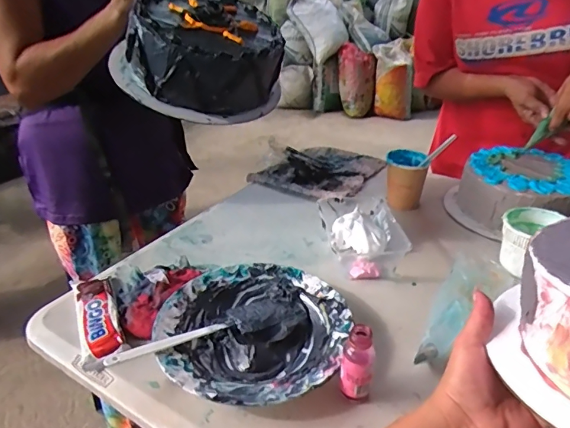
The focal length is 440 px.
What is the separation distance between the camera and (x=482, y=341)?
1.167 feet

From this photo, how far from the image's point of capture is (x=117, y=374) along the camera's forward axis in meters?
0.467

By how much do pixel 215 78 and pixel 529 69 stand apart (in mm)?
642

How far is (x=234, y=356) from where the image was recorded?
0.488 m

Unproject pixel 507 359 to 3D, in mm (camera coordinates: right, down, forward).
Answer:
(172, 113, 341)

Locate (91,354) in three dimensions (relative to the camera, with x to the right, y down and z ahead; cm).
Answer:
(-21.0, 15.3, 47.8)

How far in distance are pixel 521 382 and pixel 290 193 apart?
23.02 inches

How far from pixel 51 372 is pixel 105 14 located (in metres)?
1.140

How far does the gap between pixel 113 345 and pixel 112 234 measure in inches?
14.75

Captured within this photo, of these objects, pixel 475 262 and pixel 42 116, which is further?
pixel 42 116

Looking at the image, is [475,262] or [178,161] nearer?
[475,262]

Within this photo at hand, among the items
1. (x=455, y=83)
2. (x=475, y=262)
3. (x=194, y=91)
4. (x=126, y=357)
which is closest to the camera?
(x=126, y=357)

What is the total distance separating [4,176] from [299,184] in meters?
1.100

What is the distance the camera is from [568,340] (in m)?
0.288

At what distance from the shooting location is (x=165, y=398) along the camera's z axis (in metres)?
0.449

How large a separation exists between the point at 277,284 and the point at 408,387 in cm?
20.1

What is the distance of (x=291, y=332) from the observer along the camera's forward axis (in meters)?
0.513

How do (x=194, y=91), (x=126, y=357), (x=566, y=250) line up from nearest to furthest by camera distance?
(x=566, y=250)
(x=126, y=357)
(x=194, y=91)

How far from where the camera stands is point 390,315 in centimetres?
56.0

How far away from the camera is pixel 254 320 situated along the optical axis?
515 millimetres

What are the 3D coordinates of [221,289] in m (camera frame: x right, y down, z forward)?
(-0.082, 0.098, 0.570)

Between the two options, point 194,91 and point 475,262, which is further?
point 475,262

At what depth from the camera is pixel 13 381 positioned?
1.296m
